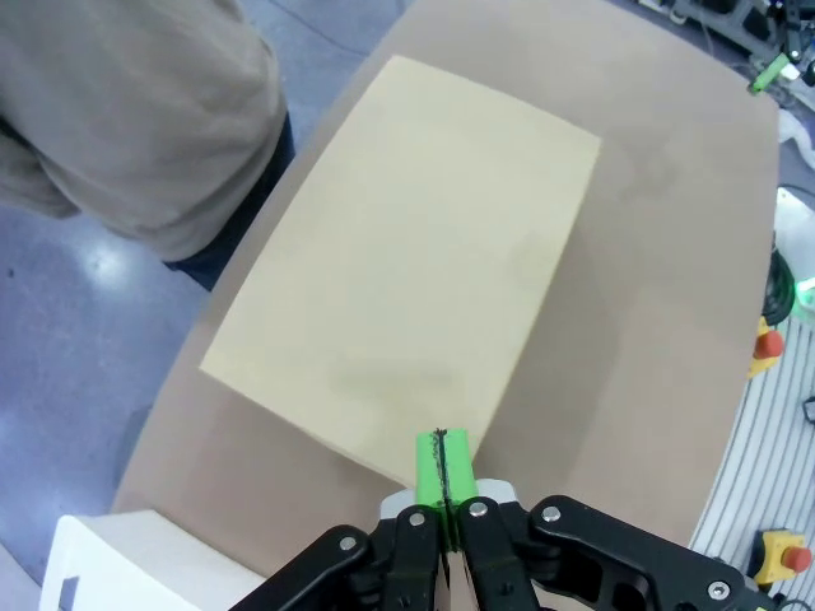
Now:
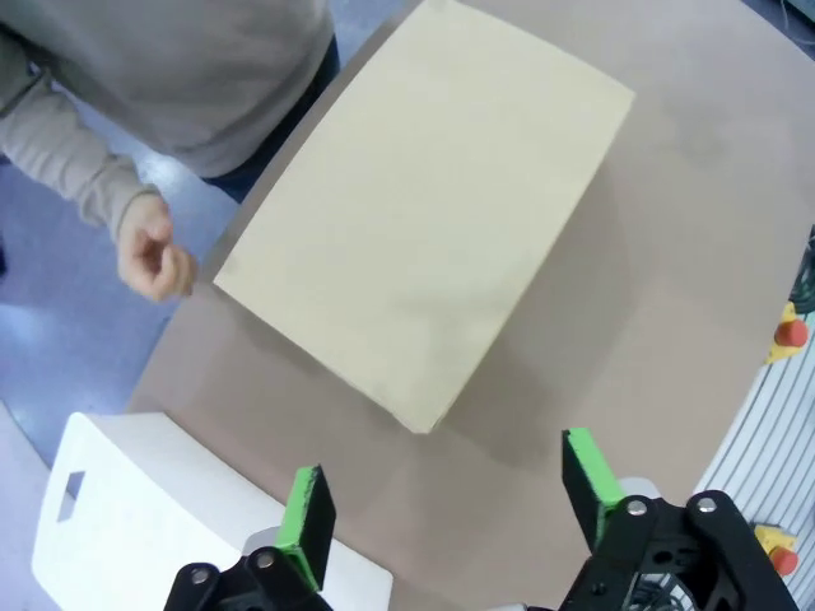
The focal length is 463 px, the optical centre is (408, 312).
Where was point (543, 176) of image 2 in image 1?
[524, 228]
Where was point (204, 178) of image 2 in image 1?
[167, 263]
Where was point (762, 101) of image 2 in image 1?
[708, 128]
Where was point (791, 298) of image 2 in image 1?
[763, 313]
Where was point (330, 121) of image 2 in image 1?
[307, 193]
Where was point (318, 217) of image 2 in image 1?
[306, 290]
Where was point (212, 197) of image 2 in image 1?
[165, 286]
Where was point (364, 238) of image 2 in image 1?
[356, 308]
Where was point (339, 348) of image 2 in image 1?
[343, 422]
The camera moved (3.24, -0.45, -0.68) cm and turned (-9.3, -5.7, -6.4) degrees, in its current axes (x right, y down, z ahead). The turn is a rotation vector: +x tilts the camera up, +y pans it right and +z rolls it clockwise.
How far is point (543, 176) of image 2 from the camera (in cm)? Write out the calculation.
Same point in image 1: (524, 228)
Lens distortion: too large to triangulate
Estimated depth ≈ 34.0 cm
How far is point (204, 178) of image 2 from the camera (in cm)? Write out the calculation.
Same point in image 1: (167, 263)
Lens distortion: too large to triangulate
Estimated depth ≈ 69.1 cm
